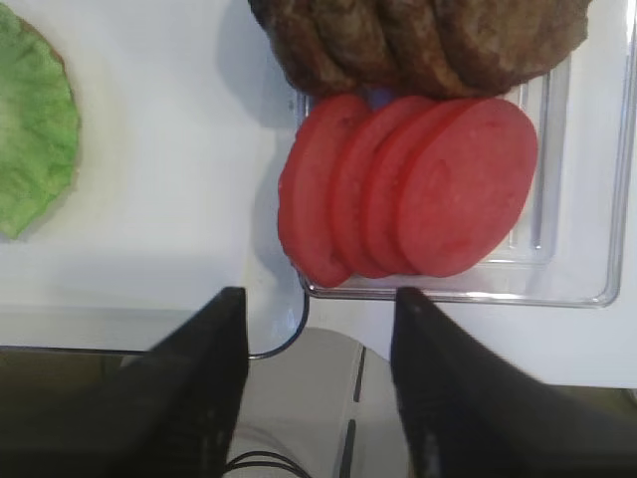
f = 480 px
Q: In this wrist-cam shot, is the tomato slices near x=417, y=189 on the left or the right side of the fingers?
A: right
Q: How far away does the tomato slices near x=417, y=189 sit from the point where this was shot, in inches? Just the number.
A: 7.8
